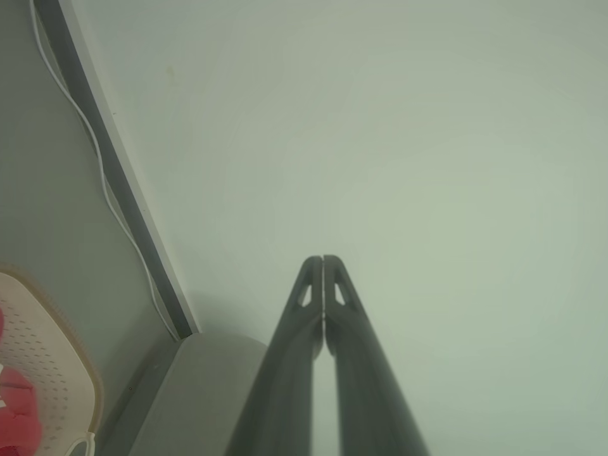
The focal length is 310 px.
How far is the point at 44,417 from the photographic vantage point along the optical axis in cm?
43.4

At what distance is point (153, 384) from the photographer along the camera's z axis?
2.145 feet

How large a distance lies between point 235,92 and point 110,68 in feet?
0.77

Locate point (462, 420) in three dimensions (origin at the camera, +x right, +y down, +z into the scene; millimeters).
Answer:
(503, 618, 957)

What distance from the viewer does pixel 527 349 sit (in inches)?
29.27

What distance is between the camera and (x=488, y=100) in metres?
0.49

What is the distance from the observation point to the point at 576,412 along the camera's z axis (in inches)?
33.23

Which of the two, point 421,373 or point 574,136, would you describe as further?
point 421,373

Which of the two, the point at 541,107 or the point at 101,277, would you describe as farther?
the point at 101,277

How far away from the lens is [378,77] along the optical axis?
51.5cm

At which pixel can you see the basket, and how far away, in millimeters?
(55, 361), 428 millimeters

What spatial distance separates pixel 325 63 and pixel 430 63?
0.17m

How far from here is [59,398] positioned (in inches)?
17.42

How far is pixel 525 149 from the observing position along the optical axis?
0.51m

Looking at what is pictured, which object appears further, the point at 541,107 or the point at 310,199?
the point at 310,199

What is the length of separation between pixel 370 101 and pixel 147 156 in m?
0.46

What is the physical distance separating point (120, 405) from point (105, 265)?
293 mm

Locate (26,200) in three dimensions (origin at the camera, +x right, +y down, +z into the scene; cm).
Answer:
(-43.8, -4.3, 49.9)
